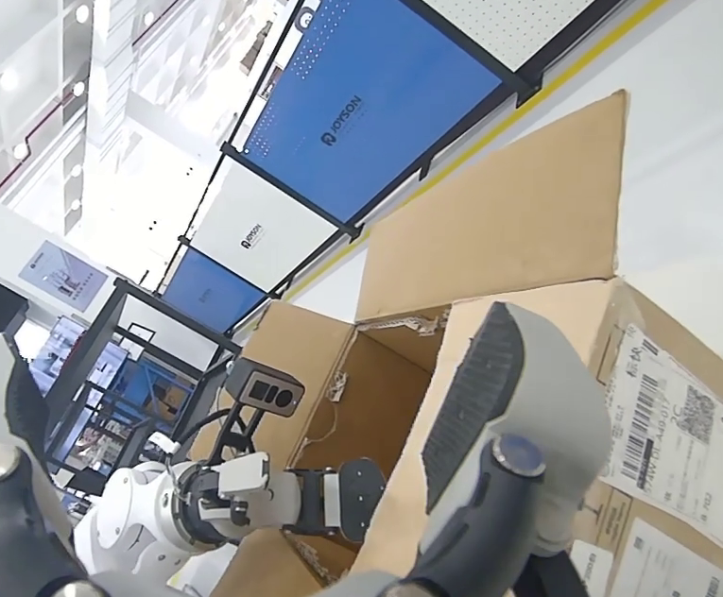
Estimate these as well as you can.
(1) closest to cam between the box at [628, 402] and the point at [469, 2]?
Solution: The box at [628, 402].
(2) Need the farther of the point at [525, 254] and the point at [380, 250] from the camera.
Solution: The point at [380, 250].
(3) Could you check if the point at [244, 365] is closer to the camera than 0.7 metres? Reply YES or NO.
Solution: YES.
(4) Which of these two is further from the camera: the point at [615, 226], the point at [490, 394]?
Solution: The point at [615, 226].
